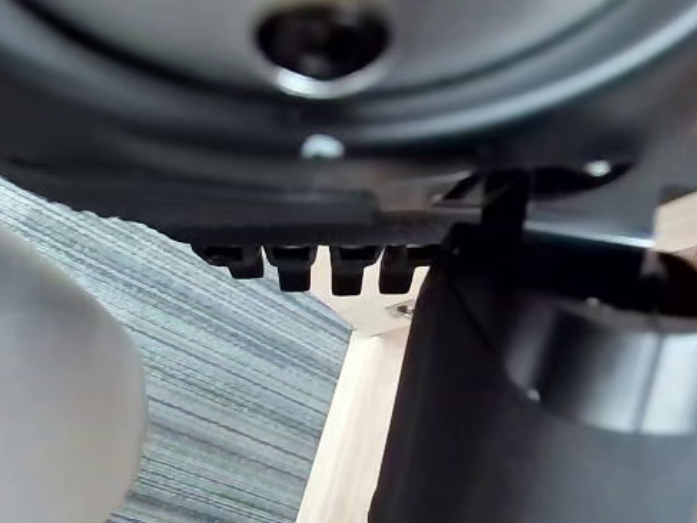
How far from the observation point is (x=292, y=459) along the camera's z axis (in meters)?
0.545

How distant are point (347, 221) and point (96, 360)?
0.114 metres

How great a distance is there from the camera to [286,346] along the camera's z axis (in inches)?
23.29

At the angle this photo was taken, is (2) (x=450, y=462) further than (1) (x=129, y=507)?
No

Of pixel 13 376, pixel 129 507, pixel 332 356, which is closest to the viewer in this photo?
pixel 13 376

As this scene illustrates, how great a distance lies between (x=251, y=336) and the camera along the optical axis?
0.568 m

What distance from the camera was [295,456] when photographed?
0.547 m

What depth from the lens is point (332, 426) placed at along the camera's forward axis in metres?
0.579

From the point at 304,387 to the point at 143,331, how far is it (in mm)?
223

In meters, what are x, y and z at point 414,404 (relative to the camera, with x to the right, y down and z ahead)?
(0.009, 0.020, 0.059)

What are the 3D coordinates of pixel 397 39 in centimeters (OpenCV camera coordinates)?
(0.5, -2.3, 4.8)

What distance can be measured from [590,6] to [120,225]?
0.565 meters

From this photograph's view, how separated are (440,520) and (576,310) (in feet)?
0.102

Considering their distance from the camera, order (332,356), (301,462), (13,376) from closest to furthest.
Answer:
1. (13,376)
2. (301,462)
3. (332,356)

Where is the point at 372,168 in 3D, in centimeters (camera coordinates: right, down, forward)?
(0.3, -1.2, 5.6)

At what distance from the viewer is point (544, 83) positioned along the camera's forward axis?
50 mm

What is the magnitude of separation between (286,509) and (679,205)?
512 mm

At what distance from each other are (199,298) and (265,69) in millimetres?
534

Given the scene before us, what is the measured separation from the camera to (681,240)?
0.308 metres

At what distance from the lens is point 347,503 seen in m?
0.511

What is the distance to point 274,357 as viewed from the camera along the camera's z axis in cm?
57.6

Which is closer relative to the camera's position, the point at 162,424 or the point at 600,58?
the point at 600,58

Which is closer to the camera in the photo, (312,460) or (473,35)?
(473,35)
